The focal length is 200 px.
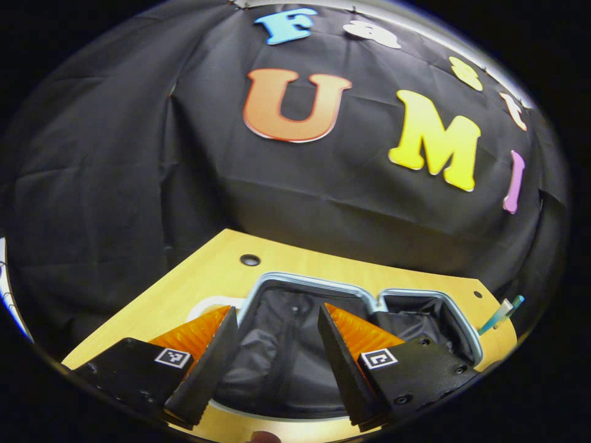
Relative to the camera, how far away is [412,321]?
302 millimetres

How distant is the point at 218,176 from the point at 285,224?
0.248 metres

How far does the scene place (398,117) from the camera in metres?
0.412

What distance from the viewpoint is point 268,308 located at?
0.264 meters

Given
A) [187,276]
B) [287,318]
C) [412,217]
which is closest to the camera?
[287,318]

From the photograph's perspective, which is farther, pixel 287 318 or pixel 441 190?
pixel 441 190

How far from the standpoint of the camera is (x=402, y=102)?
39.3 centimetres

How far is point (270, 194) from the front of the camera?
1.682ft

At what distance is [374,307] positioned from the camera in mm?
264

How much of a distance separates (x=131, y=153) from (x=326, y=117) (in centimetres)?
54.5

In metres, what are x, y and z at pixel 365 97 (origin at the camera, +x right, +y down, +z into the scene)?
(0.200, -0.389, 0.412)

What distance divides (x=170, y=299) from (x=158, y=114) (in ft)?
1.825

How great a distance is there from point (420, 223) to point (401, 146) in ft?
0.826

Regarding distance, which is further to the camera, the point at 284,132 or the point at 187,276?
the point at 284,132

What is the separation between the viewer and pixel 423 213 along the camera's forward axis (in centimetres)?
47.7

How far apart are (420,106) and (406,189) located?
0.303m

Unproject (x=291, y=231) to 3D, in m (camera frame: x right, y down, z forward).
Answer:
(-0.011, 0.030, 0.542)

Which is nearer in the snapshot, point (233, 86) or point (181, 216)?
point (233, 86)

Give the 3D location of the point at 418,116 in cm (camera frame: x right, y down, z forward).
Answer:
(35.6, -33.8, 39.6)

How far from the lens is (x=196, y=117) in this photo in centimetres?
43.4

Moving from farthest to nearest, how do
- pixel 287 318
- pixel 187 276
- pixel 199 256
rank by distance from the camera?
pixel 199 256 → pixel 187 276 → pixel 287 318

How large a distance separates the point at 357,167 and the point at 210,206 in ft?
1.437

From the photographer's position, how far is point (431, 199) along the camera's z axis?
1.517 ft
